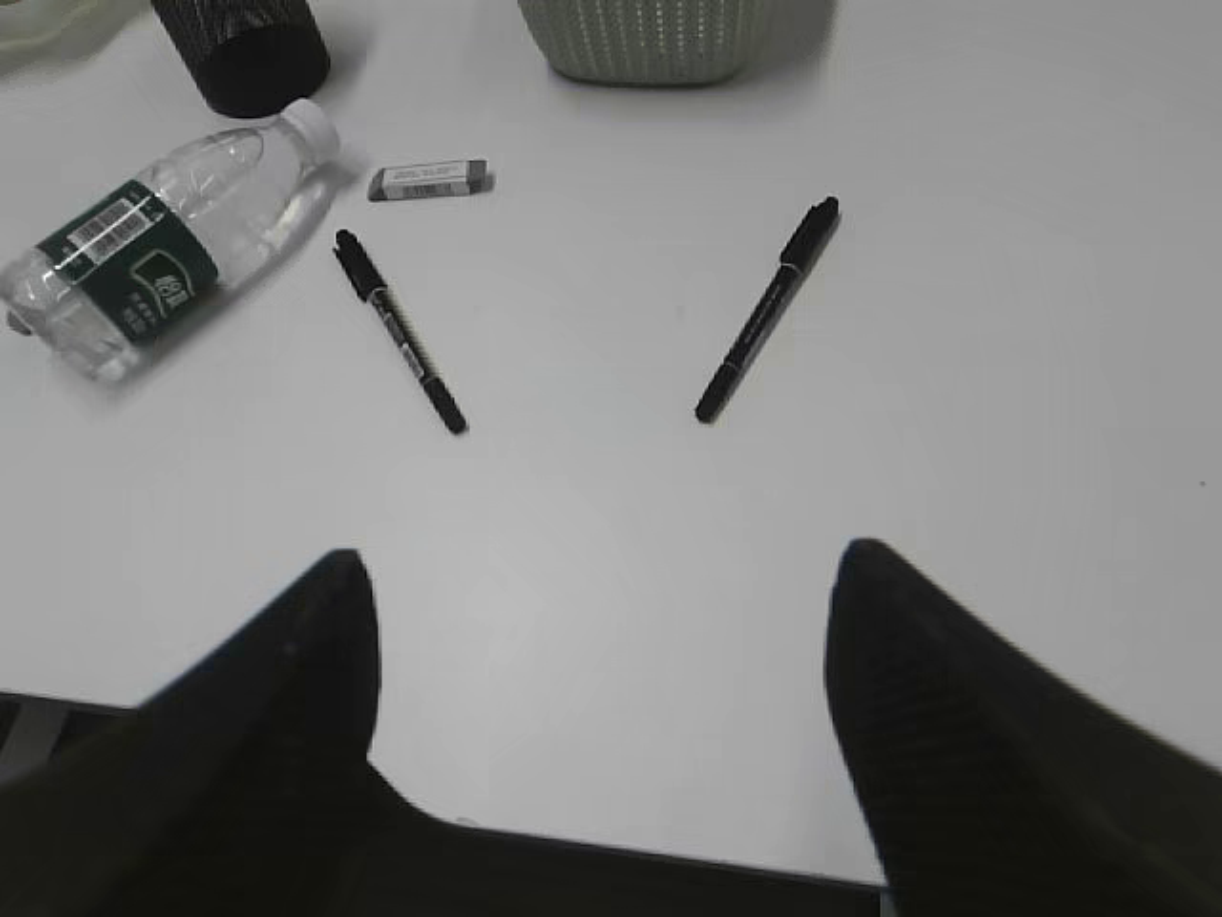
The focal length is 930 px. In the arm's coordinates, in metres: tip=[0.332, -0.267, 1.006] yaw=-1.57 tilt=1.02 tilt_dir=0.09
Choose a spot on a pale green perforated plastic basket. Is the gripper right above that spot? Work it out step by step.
Pale green perforated plastic basket: pixel (652, 39)
Spot straight below the gripper: (691, 885)
Error right in the picture: about 0.005 m, after correcting for the viewing angle (in raw pixels, the point is left of the landing spot)
Error up in the picture: about 0.386 m
Picture right, in the arm's axes = (cos(yaw), sin(yaw)) = (cos(-1.57), sin(-1.57)) = (0.001, -1.000)
Picture up, in the arm's axes = (-sin(yaw), cos(yaw)) = (1.000, 0.001)
Move = error right * picture right + error up * picture up = 0.005 * (0.001, -1.000) + 0.386 * (1.000, 0.001) = (0.386, -0.005) m
Goal = tip + move = (0.332, -0.267) + (0.386, -0.005) = (0.718, -0.272) m
Distance to move = sqrt(0.386^2 + (-0.005)^2) = 0.386 m
Lined up (within 0.02 m)? 0.386 >= 0.02, so no
